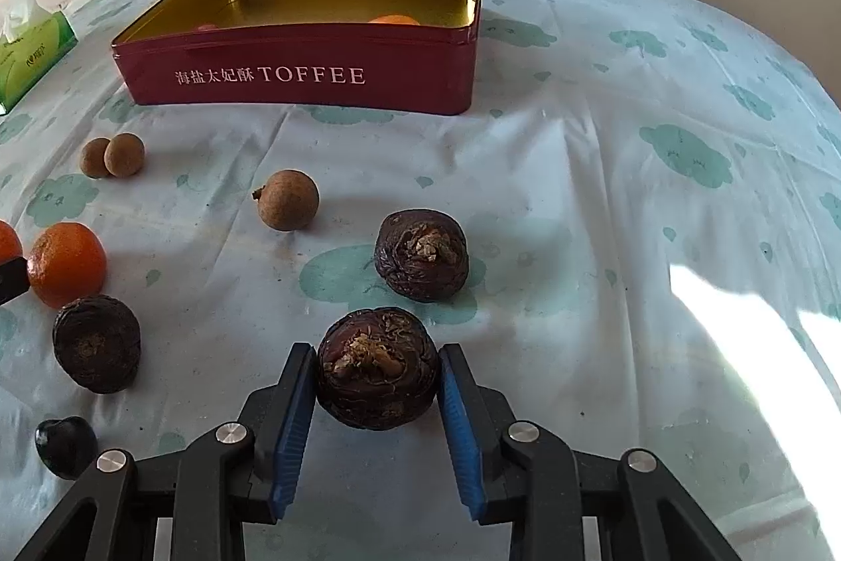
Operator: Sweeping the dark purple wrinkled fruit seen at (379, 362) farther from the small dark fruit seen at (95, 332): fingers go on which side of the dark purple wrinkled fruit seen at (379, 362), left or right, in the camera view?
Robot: left
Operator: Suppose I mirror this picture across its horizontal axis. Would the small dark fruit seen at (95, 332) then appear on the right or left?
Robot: left
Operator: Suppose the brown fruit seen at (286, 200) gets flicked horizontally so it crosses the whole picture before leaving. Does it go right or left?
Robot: right
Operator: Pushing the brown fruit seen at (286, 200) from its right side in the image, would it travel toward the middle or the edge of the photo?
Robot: the edge
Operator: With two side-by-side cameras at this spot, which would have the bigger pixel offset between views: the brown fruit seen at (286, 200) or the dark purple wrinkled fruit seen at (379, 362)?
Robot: the dark purple wrinkled fruit
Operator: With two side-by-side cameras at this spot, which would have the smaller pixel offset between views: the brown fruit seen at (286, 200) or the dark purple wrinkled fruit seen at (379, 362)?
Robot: the brown fruit
